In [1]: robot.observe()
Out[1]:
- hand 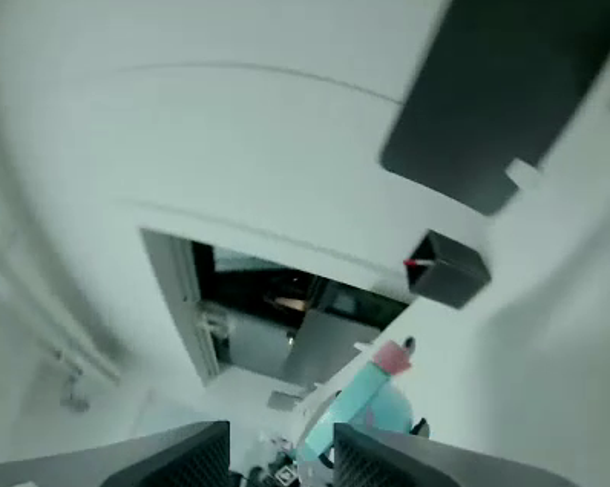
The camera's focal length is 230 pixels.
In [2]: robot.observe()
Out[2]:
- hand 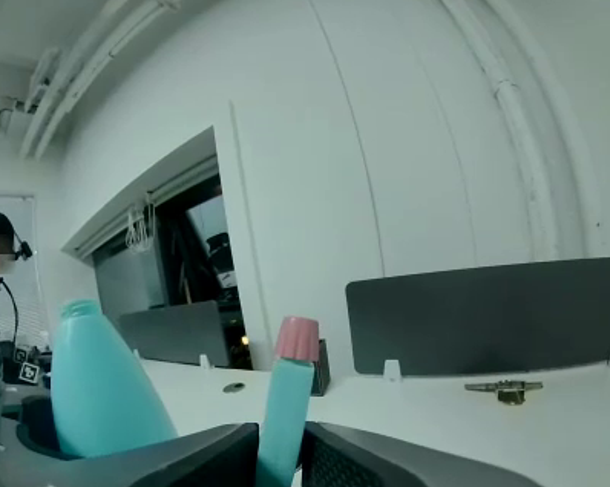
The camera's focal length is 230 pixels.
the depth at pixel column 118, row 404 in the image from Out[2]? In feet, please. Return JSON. {"answer_ft": 0.3}
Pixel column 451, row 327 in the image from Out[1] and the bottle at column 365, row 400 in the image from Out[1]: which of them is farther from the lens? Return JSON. {"answer": "pixel column 451, row 327 in the image from Out[1]"}
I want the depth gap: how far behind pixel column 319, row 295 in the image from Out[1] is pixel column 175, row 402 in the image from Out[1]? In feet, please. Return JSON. {"answer_ft": 1.6}
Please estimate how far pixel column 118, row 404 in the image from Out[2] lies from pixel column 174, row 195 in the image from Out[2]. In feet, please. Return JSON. {"answer_ft": 4.6}
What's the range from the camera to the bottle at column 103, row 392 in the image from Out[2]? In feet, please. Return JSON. {"answer_ft": 0.3}
